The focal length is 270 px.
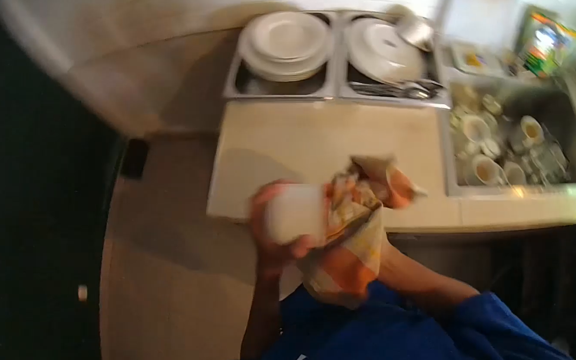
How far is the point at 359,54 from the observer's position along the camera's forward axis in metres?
0.57

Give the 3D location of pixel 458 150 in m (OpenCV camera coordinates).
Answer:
(0.457, -0.075, 0.609)

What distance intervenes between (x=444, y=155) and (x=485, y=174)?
167 millimetres

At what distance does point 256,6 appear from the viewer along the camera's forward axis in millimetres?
675

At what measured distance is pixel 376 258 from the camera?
0.30 m

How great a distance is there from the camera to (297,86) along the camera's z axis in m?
0.68

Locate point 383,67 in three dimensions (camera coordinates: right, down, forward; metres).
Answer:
(0.218, -0.263, 0.555)

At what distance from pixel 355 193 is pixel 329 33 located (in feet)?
1.59

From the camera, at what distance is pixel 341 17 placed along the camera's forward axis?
628mm

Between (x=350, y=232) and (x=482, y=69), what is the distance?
2.058 feet

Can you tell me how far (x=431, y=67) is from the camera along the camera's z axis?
0.60 metres

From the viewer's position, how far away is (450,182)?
1.680 ft

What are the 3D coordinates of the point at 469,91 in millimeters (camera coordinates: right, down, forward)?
(609, -298, 713)

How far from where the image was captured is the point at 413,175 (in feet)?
1.66

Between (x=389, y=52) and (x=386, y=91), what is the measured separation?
0.12 m

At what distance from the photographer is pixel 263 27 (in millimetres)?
590
